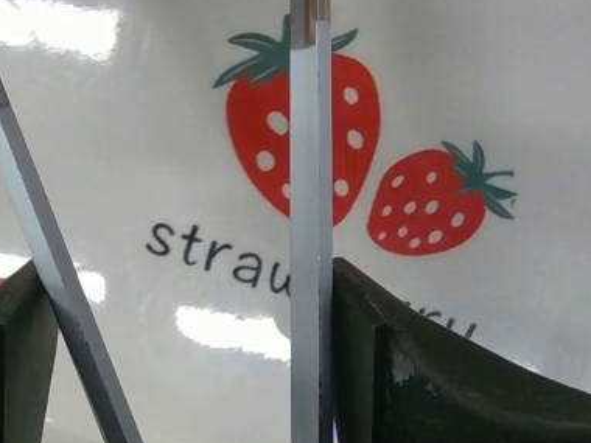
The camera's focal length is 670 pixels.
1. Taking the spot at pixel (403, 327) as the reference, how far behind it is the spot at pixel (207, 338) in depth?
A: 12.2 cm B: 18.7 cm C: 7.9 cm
A: 12.2 cm
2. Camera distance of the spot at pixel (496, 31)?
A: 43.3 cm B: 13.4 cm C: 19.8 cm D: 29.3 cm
C: 19.8 cm
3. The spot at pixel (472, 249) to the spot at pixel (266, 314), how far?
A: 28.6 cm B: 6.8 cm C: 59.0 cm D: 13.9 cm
B: 6.8 cm
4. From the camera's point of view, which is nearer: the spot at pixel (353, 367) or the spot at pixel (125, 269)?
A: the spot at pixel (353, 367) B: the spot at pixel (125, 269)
A: the spot at pixel (353, 367)
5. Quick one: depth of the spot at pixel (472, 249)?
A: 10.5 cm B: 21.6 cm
B: 21.6 cm
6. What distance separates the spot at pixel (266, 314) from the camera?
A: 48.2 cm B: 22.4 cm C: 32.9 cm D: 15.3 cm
B: 22.4 cm
